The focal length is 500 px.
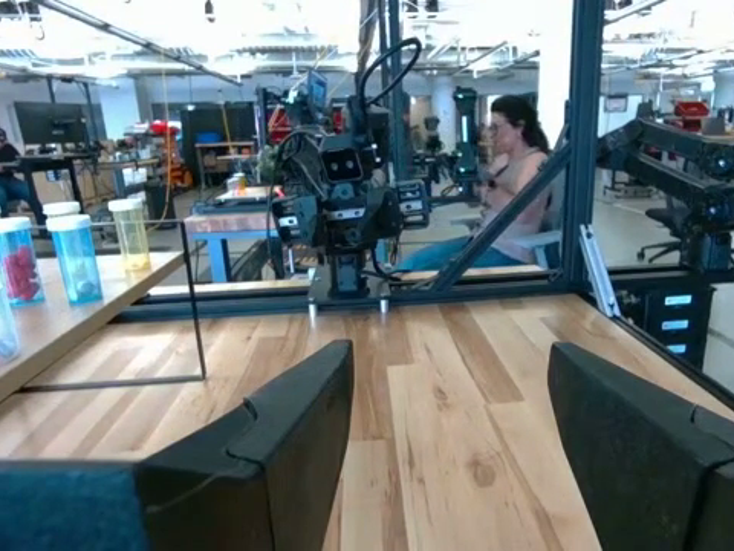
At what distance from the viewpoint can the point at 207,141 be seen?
4.654 m

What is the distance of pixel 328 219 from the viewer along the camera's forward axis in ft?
2.280

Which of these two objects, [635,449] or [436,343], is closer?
[635,449]

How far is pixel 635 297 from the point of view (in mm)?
761

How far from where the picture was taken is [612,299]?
0.675 metres

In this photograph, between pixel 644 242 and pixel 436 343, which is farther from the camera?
pixel 644 242

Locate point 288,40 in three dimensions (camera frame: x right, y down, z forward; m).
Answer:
(-0.633, -1.915, 4.119)

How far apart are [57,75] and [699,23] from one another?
5175 mm

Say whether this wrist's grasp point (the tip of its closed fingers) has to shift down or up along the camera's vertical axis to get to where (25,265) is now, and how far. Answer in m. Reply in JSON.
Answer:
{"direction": "up", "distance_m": 0.027}

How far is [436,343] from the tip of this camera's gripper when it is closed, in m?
0.522

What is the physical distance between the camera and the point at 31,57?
4.293m

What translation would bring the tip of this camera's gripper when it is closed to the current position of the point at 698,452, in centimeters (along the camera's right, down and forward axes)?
(2.1, 0.2, -5.0)

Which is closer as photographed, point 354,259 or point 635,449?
point 635,449

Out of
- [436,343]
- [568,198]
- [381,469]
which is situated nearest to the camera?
[381,469]

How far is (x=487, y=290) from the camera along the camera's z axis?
762 millimetres

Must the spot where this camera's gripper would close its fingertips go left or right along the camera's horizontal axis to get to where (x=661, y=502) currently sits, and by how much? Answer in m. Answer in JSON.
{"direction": "right", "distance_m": 0.020}

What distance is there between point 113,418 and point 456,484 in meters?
0.342

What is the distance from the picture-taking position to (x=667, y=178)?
761mm

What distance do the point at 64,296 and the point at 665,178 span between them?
32.41 inches

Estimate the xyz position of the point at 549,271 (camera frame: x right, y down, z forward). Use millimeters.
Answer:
(304, -6, 799)

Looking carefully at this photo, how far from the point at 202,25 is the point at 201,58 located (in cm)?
26.1

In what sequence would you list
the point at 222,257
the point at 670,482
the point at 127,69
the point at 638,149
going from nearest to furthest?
the point at 670,482, the point at 638,149, the point at 222,257, the point at 127,69

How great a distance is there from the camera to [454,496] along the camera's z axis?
355 millimetres

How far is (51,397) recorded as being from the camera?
558 mm

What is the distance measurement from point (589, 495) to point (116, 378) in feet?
1.973

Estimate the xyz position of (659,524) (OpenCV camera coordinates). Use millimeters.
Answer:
(41, 35, 65)

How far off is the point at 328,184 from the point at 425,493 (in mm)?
419
